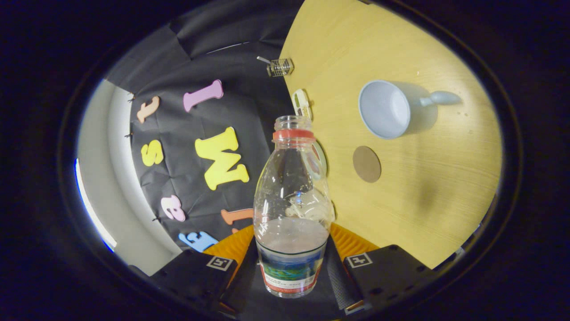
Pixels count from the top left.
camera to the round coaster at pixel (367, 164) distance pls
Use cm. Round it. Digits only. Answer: 35
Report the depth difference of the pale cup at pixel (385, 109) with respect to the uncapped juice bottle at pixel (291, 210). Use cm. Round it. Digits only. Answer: 6
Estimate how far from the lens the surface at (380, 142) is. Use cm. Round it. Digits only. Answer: 28
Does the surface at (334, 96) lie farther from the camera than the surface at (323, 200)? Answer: yes
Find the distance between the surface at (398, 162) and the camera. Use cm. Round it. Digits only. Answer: 24
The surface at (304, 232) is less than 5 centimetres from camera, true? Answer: no
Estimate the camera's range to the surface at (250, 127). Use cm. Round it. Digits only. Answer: 79
